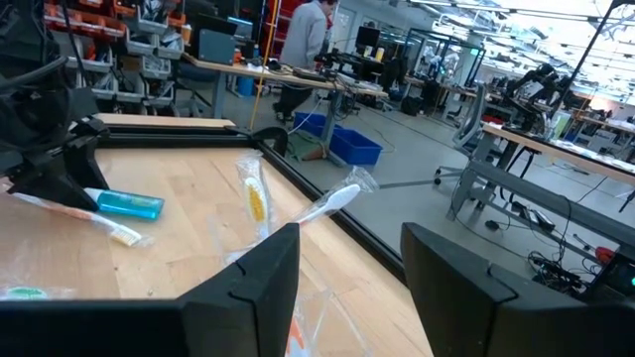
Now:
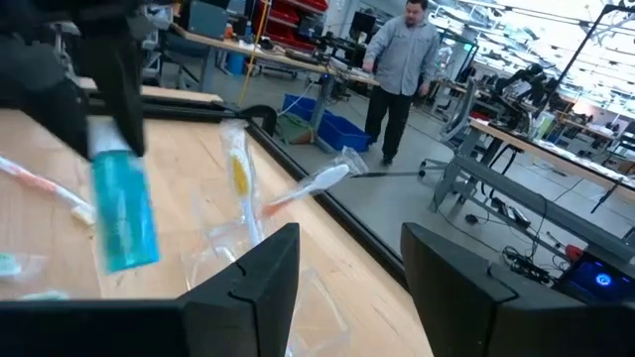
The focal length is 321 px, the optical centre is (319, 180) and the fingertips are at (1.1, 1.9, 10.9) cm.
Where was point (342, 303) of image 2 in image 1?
[361, 321]
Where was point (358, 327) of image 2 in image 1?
[380, 346]
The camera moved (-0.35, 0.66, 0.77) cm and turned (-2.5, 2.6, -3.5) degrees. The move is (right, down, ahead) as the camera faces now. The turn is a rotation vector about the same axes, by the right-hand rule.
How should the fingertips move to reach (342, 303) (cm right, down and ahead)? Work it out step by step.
Match in image 1: (361, 321)
Lens distortion: small
Corrected for the turn = (361, 321) rotated by (2.5, -2.6, 3.5) degrees = (338, 306)
Shift in x = 338 - 342 = -4 px, too small to triangulate
Estimated depth ~ 34.1 cm
Right of the camera = (x - centre x) * depth / focal length = (342 - 319) * 34.1 / 321 = 2.4 cm
Down from the camera = (y - centre y) * depth / focal length = (303 - 180) * 34.1 / 321 = 13.1 cm
From the fingertips = (right, down, depth) - fingertips = (2.4, 13.1, 34.1) - (1.1, 1.9, 10.9) = (1.3, 11.2, 23.2) cm
Between the fingers? no
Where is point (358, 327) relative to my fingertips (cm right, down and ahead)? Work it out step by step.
Match in image 1: (380, 346)
Lens distortion: small
Corrected for the turn = (380, 346) rotated by (2.5, -2.6, 3.5) degrees = (354, 330)
Shift in x = 354 - 358 = -4 px, too small to triangulate
Estimated depth ~ 31.9 cm
Right of the camera ~ 3.9 cm
Down from the camera ~ 14.8 cm
From the fingertips = (right, down, depth) - fingertips = (3.9, 14.8, 31.9) - (1.1, 1.9, 10.9) = (2.8, 12.9, 21.0) cm
Between the fingers? no
